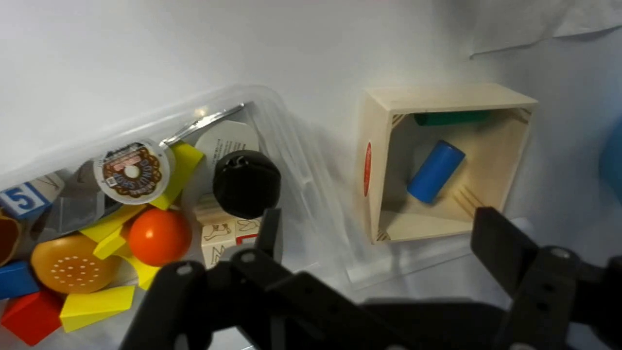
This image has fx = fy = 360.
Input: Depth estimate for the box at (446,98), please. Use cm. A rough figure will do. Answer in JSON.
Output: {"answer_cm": 30}
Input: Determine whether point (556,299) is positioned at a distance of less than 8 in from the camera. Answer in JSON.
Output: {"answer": true}
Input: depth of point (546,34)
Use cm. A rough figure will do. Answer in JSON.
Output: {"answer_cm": 33}
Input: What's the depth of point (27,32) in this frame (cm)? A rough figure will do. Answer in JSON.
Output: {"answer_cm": 25}
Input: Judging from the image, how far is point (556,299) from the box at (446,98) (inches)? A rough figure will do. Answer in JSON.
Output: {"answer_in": 9}
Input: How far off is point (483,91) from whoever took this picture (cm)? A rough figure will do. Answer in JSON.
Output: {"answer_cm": 32}
